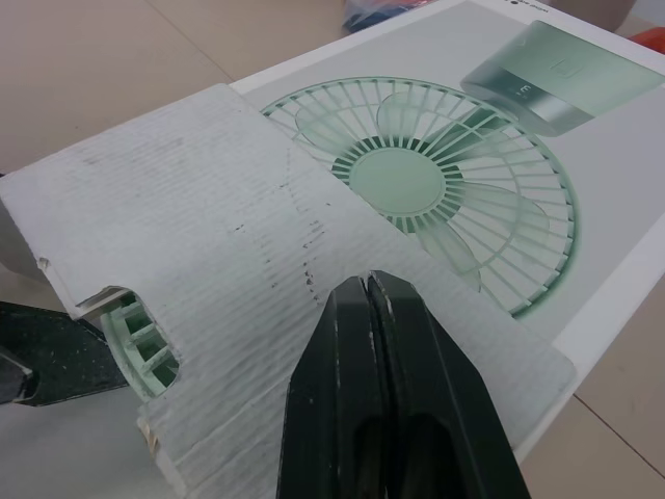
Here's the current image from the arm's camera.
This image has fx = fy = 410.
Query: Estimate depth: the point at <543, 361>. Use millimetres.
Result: Roughly 95mm
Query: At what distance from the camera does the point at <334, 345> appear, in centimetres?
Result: Roughly 7.3cm
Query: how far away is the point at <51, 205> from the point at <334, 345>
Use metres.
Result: Roughly 0.097m
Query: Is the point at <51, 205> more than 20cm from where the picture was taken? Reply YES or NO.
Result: NO
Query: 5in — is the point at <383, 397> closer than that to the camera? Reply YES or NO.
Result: YES
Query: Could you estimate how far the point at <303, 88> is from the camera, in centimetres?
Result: Roughly 15.7cm
